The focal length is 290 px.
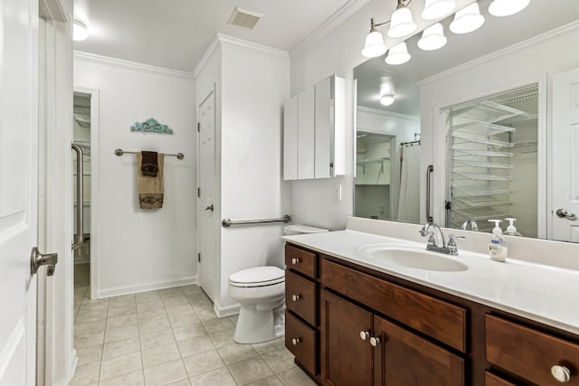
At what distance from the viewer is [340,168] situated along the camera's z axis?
82.7 inches

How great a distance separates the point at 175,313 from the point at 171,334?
40 cm

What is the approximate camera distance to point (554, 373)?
660 millimetres

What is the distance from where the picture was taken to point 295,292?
1677mm

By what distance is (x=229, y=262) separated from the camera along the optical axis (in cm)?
248

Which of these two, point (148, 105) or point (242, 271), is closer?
point (242, 271)

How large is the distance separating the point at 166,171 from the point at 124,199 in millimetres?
497

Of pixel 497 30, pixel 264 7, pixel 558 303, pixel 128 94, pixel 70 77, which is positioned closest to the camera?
pixel 558 303

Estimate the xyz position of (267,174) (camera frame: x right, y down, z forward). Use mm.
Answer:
(-202, -165, 2648)

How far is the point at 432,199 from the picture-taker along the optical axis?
157 cm

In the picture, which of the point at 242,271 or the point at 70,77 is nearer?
the point at 70,77

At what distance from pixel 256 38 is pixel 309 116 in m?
0.84

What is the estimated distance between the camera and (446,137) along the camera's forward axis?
154 cm

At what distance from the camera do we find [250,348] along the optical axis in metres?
1.98

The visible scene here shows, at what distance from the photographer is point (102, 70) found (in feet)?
9.42

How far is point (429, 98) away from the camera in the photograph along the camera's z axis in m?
1.60

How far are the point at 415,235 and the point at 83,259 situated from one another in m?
4.59

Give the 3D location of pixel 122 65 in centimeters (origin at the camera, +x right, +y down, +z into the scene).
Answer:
(-169, -129, 294)

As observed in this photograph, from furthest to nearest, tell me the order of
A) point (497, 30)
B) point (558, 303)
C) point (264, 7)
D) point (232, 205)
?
point (232, 205) → point (264, 7) → point (497, 30) → point (558, 303)

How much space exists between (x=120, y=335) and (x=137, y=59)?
251 cm

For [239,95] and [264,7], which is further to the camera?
[239,95]

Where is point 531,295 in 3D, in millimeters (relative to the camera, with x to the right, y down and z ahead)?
(678, 286, 814)

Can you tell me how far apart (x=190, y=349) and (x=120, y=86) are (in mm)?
2576
